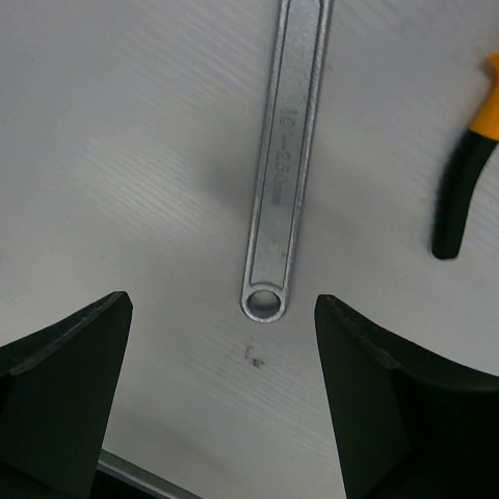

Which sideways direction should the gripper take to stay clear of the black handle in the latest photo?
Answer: left
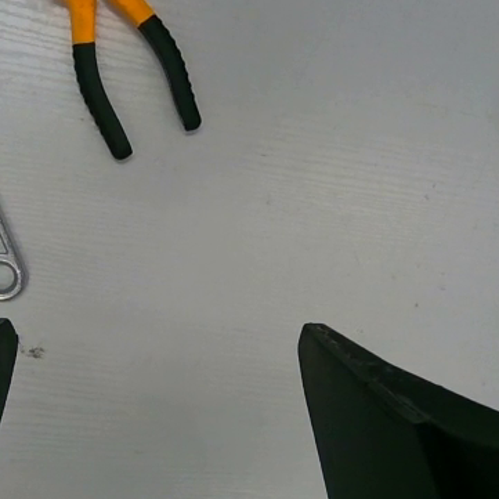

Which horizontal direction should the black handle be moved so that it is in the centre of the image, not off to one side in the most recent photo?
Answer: right
